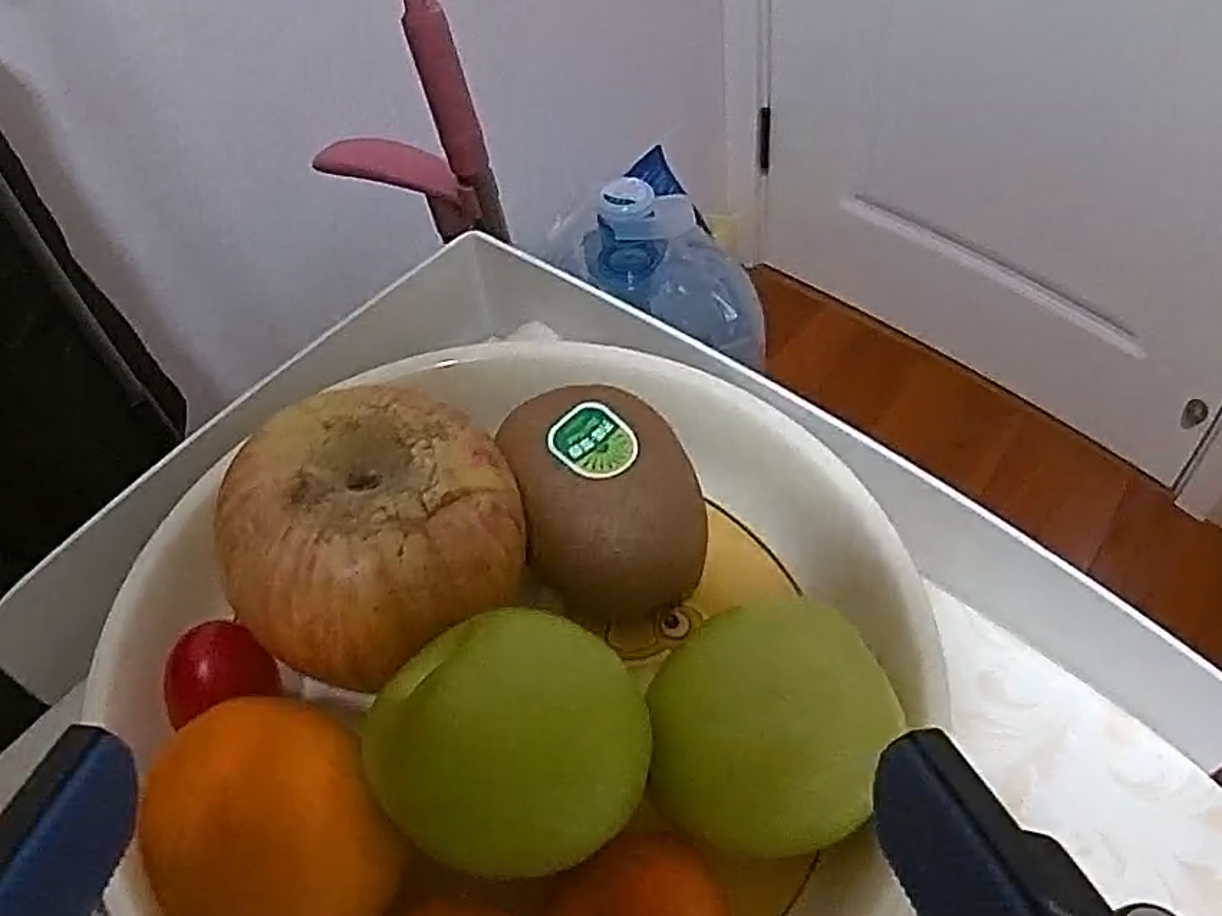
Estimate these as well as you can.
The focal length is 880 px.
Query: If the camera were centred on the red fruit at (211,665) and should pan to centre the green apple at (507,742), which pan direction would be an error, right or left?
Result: Left.
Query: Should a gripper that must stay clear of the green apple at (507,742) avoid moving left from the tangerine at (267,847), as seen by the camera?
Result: No.
